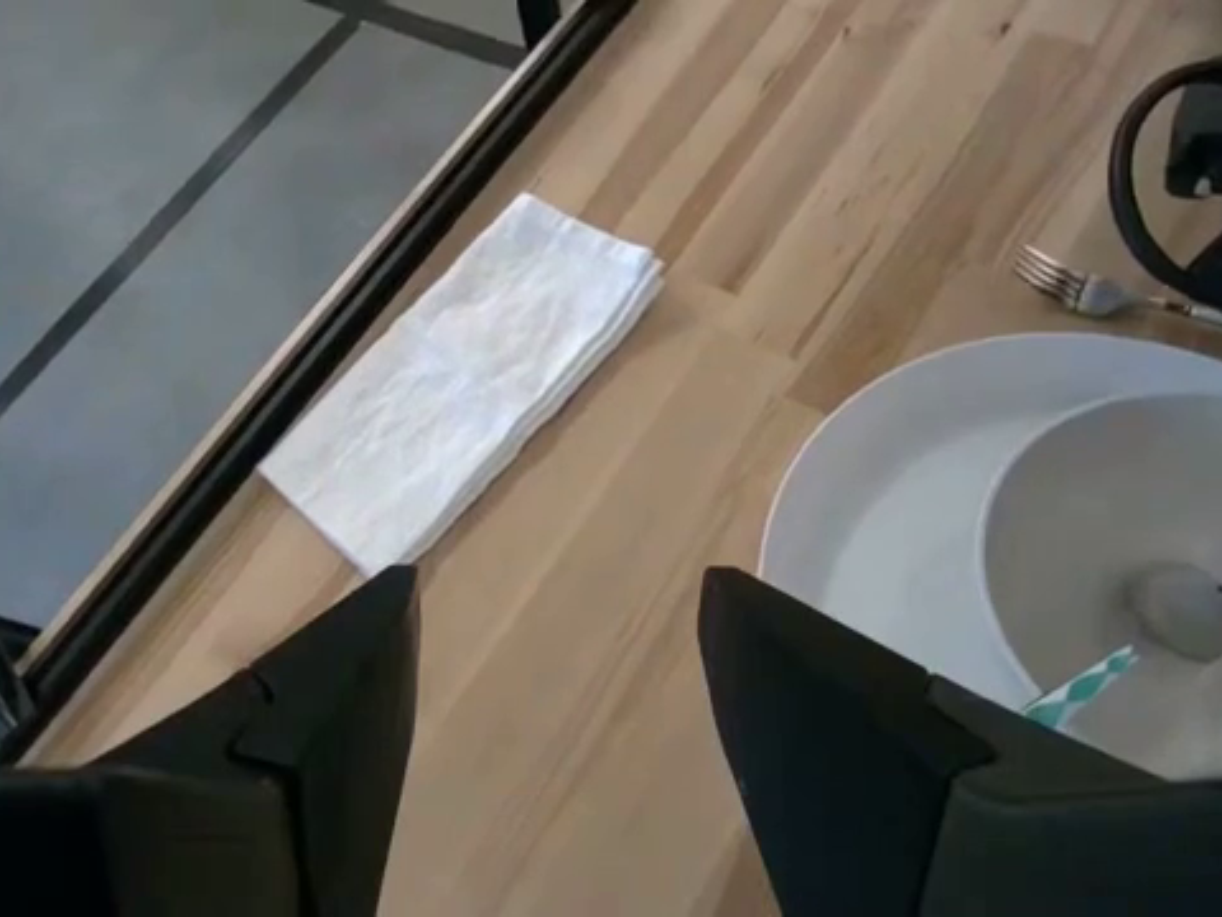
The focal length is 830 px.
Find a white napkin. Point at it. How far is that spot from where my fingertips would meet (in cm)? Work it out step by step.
Where the fingertips would meet: pixel (579, 610), depth ~ 11.0 cm
White napkin: pixel (413, 431), depth ~ 46.3 cm
Ahead = object depth - fingertip depth = 46.3 - 11.0 = 35.3 cm
Right of the fingertips ~ -6.0 cm
Down from the fingertips ~ -3.8 cm
Straight-line distance = sqrt(ahead**2 + right**2 + down**2) = sqrt(35.3**2 + (-6.0)**2 + (-3.8)**2) = 36.0 cm
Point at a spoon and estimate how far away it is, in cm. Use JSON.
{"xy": [1190, 612], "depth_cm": 31.8}
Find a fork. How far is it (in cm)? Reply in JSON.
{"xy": [1093, 296], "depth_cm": 41.3}
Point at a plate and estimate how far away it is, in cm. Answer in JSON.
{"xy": [899, 459], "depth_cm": 39.8}
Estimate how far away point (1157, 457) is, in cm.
31.2
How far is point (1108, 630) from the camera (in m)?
0.290
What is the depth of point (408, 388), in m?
0.476
